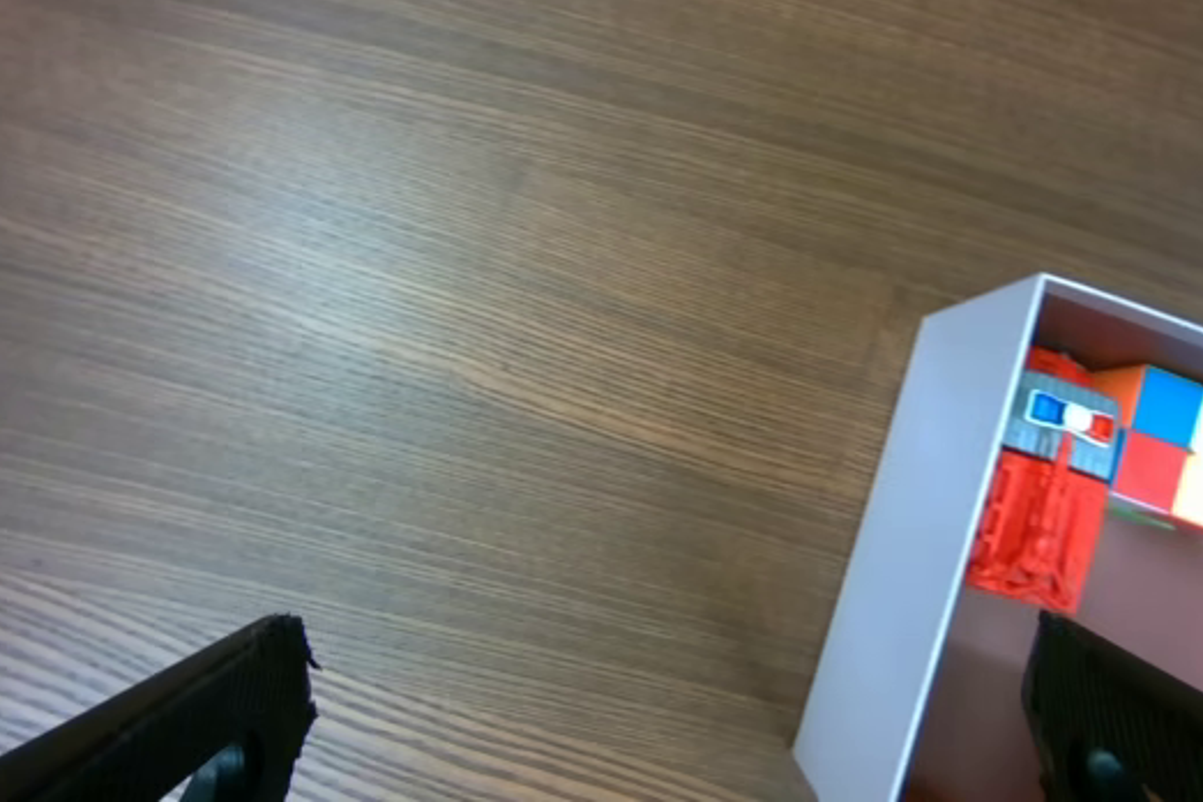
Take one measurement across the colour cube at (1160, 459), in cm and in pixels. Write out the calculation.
Actual size ≈ 5.1 cm
Endpoints: (1146, 511), (1184, 378)
Size in pixels = √((1184 − 1146)² + (511 − 378)²) = 138 px
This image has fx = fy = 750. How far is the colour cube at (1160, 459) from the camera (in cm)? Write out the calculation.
Depth = focal length × actual size / size in pixels = 750 × 5.1 / 138 = 27.7 cm
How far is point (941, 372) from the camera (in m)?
0.279
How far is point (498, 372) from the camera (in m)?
0.306
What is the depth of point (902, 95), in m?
0.327
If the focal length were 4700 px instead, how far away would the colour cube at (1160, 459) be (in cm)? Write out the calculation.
Depth = focal length × actual size / size in pixels = 4700 × 5.1 / 138 = 173.7 cm
